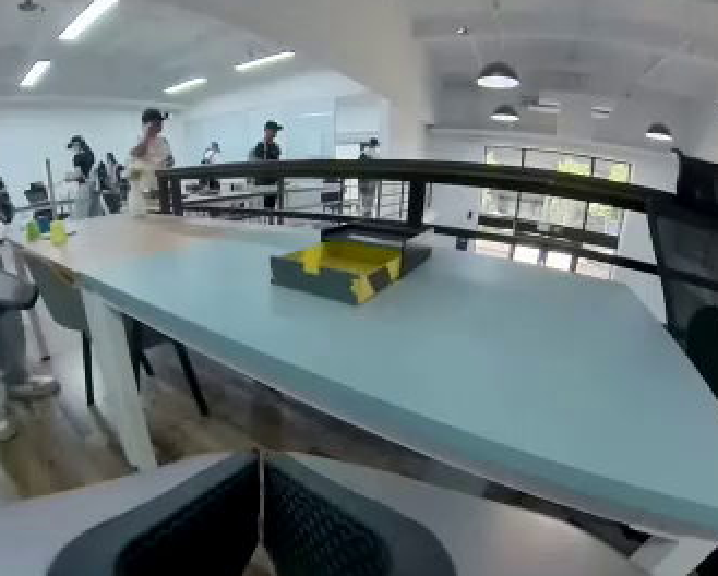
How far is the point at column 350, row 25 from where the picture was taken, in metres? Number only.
3.347
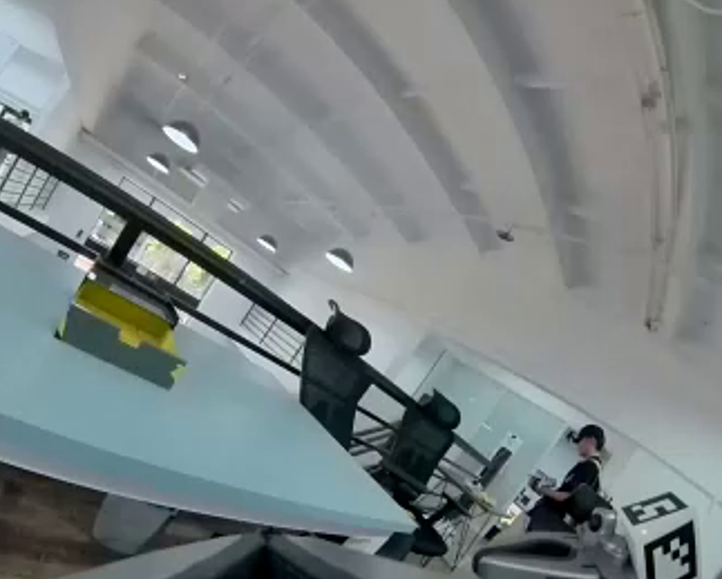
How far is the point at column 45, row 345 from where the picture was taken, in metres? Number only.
0.294
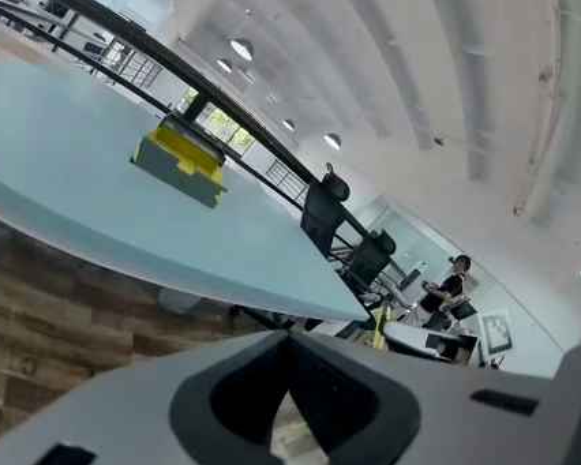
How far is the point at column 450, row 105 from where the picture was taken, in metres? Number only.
2.716
